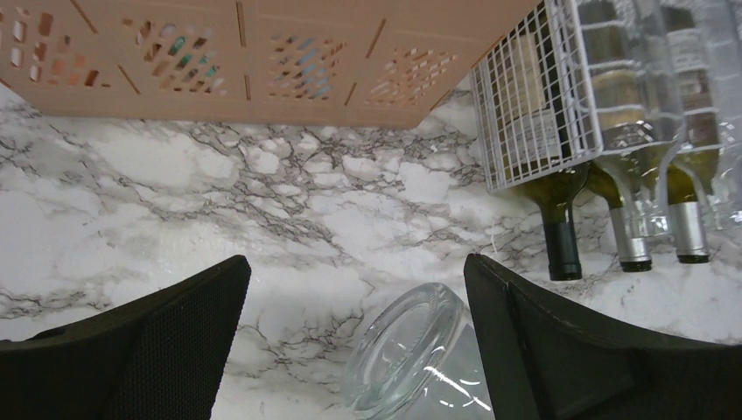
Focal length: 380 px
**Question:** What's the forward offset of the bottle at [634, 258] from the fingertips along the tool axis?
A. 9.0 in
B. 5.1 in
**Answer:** B

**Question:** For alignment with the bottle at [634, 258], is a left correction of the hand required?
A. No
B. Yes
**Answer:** A

